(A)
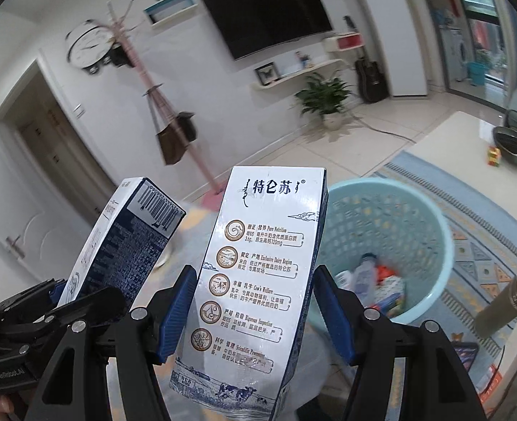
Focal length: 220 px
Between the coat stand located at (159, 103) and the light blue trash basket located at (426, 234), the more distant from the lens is the coat stand.
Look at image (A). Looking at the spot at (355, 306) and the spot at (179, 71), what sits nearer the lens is the spot at (355, 306).
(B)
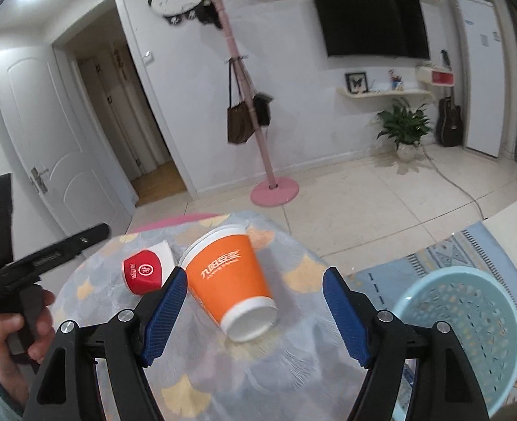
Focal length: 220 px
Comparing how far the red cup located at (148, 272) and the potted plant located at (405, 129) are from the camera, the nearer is the red cup.
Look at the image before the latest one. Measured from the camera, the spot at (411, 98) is 176 cm away.
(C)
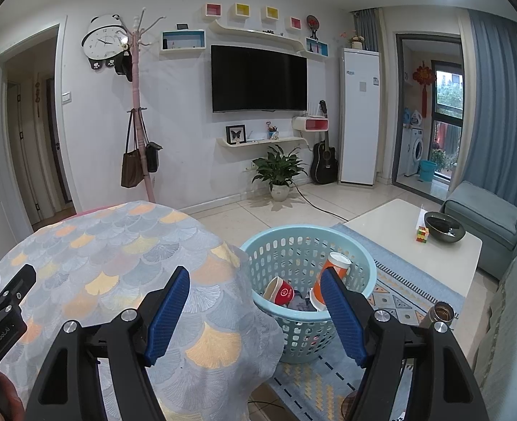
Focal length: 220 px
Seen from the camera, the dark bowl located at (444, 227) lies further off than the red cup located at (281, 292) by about 35 cm.
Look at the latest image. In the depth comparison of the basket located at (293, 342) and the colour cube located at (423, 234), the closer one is the basket.
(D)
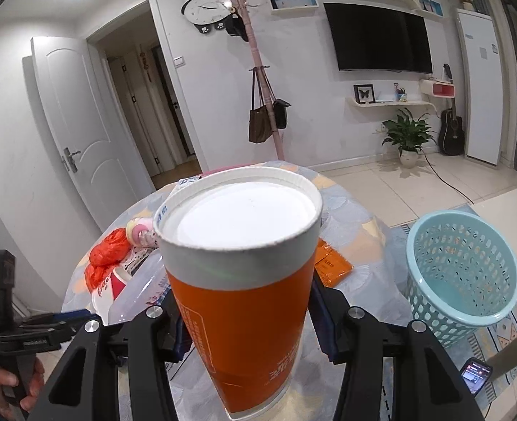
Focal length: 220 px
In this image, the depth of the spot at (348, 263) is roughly 22 cm.
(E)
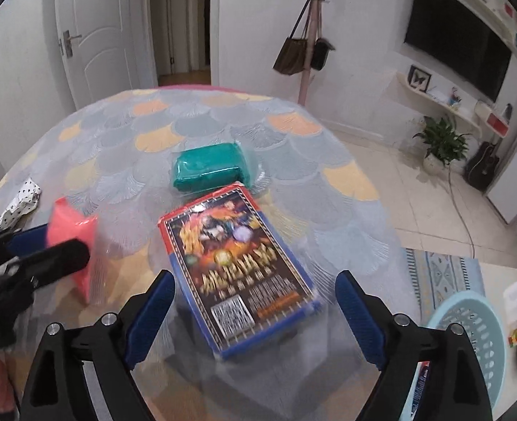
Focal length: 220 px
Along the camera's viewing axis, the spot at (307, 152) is 19 cm out.
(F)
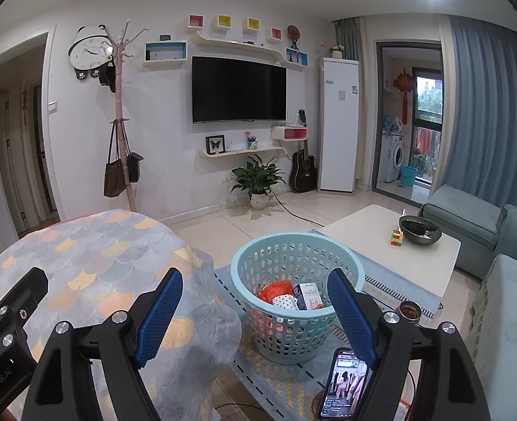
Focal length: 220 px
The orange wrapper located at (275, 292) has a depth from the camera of 49 cm.
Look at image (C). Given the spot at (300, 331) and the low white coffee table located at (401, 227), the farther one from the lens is the low white coffee table located at (401, 227).
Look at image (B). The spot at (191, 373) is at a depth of 17 cm.
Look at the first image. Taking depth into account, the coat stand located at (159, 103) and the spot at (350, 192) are 135 cm apart.
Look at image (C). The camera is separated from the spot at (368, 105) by 208 cm.
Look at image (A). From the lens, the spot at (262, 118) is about 177 cm away.
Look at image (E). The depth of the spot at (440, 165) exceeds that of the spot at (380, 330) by 122 cm.
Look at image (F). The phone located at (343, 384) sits 29 cm from the camera.
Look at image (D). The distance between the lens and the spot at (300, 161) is 191 cm.
